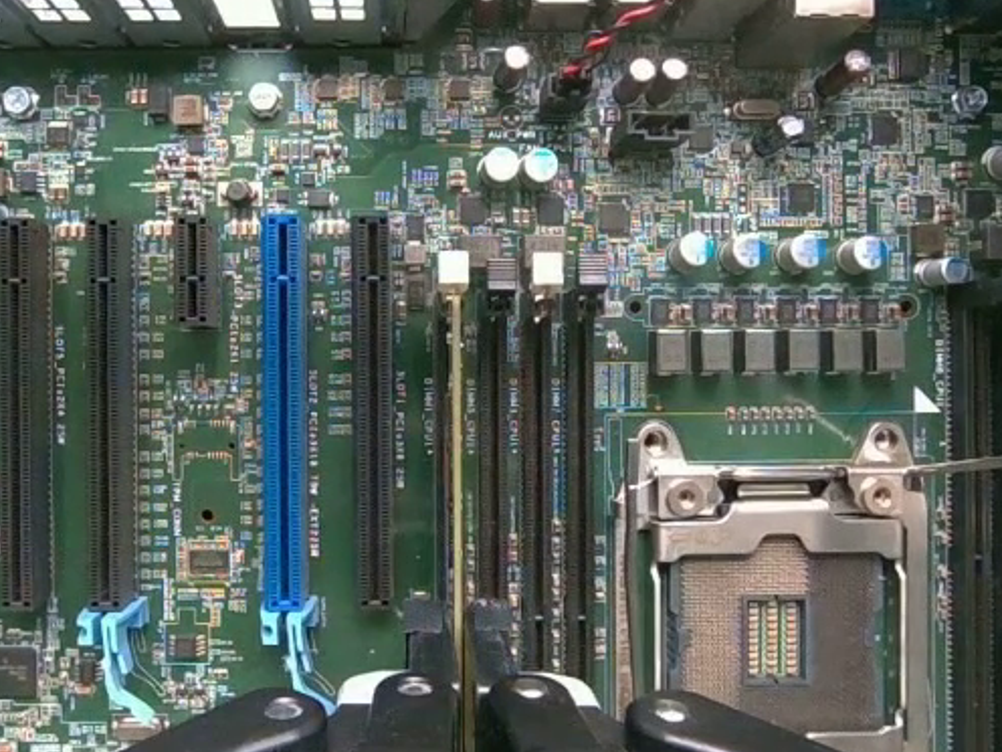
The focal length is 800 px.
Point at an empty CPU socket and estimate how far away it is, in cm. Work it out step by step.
Location: (770, 625)
Edges: (643, 593), (930, 593)
Size in pixels = 930 − 643 = 287 px
Actual size ≈ 7.0 cm
Distance = focal length × actual size / size in pixels = 800 × 7.0 / 287 = 19.5 cm
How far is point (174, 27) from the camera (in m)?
0.18
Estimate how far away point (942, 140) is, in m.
0.19
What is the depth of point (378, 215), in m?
0.18
